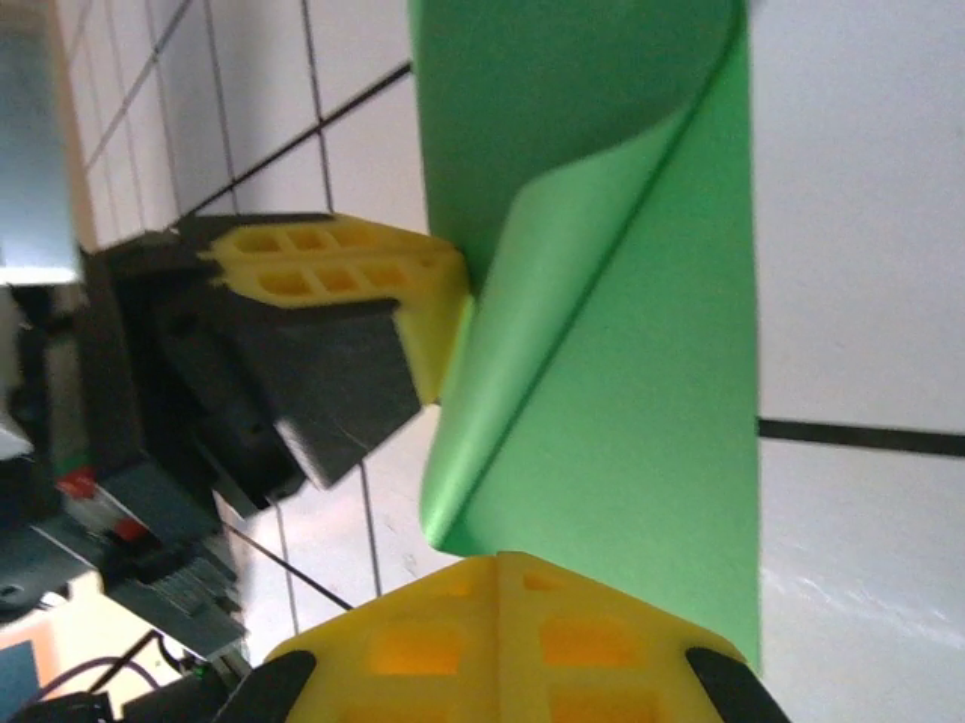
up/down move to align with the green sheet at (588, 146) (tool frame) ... up: 5.8 centimetres
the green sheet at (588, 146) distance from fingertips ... 9.4 centimetres
